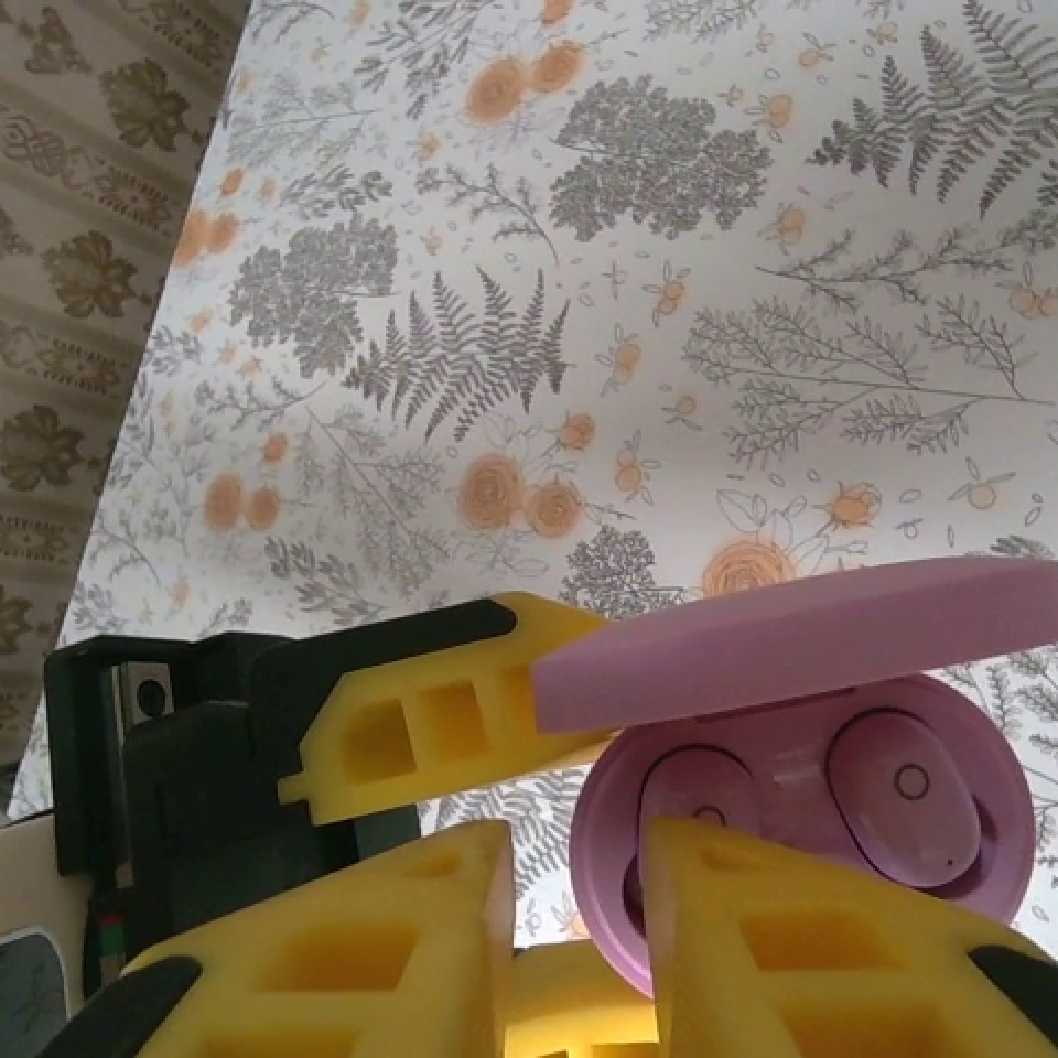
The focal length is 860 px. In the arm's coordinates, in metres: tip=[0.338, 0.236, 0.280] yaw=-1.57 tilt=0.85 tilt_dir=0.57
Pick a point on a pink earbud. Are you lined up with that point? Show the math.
Pink earbud: pixel (907, 805)
Where the gripper would land if it went straight down: (639, 843)
Gap right in the picture ≈ 0.028 m
Gap up in the picture ≈ 0.004 m
Picture right, in the arm's axes = (cos(yaw), sin(yaw)) = (cos(-1.57), sin(-1.57)) = (0.001, -1.000)
Picture up, in the arm's axes = (-sin(yaw), cos(yaw)) = (1.000, 0.001)
Move = gap right × picture right + gap up × picture up = 0.028 × (0.001, -1.000) + 0.004 × (1.000, 0.001) = (0.004, -0.028) m
Target = tip + move = (0.338, 0.236) + (0.004, -0.028) = (0.342, 0.208) m
Distance to move = √(0.004² + (-0.028)²) = 0.028 m
Lined up (within 0.02 m)? 0.028 ≥ 0.02, so no
